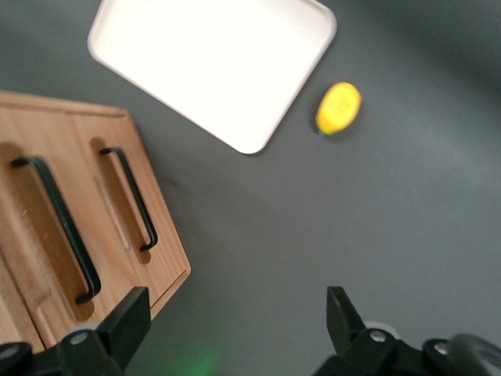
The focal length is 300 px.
Is the black bar handle at 65,218 positioned to the left or right of the gripper in this frame? Answer: left
What advance is still needed to bring the fingertips level with the black bar handle at 65,218? Answer: around 169 mm
